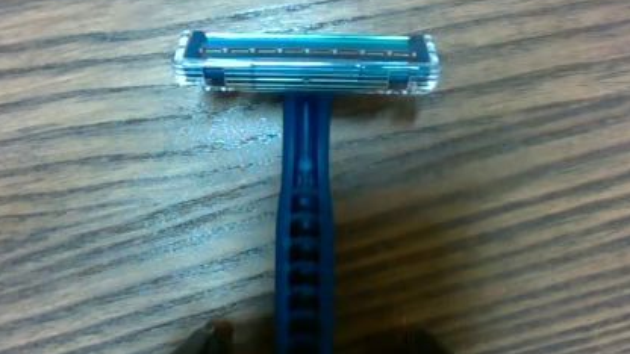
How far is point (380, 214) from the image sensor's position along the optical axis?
0.098 m

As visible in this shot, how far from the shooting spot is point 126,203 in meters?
0.096

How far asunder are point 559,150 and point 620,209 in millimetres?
17

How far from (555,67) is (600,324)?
5.3 centimetres

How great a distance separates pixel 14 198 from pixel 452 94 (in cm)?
8.9

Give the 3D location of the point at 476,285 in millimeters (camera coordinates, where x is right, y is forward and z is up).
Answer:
(32, 98, -22)

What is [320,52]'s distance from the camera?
8.3 centimetres

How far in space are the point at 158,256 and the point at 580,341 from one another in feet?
0.283

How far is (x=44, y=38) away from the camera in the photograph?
3.77 inches

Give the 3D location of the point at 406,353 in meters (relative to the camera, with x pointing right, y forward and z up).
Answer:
(0.016, 0.088, -0.031)

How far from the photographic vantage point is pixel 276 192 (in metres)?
0.097

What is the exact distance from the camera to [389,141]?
9.8 cm

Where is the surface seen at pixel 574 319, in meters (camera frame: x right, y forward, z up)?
(0.052, 0.099, -0.029)

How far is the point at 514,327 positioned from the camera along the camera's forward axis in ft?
0.324

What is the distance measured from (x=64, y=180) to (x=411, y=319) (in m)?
0.074

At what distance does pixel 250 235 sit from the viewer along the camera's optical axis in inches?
3.83

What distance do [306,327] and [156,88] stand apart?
55 millimetres

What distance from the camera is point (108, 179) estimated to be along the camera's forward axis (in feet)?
0.316
